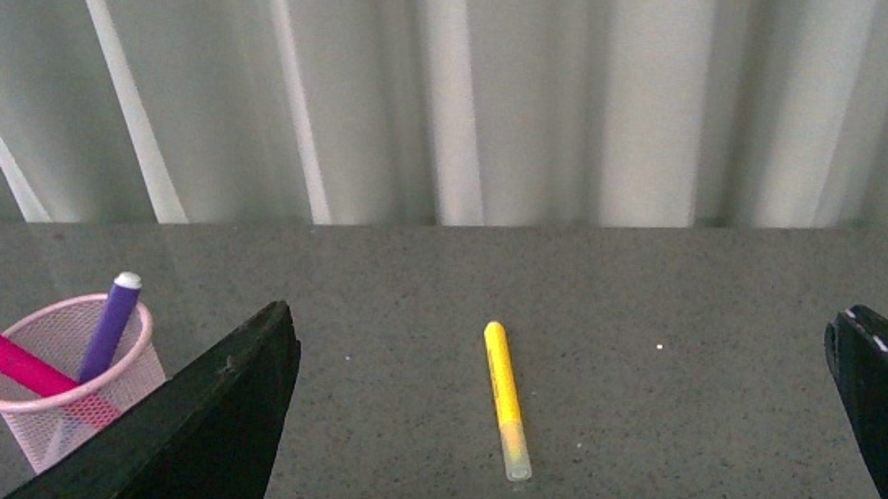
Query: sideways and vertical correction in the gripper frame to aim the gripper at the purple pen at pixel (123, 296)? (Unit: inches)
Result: left by 9.1 inches, down by 7.2 inches
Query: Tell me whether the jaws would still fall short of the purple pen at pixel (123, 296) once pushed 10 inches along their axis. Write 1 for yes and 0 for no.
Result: 0
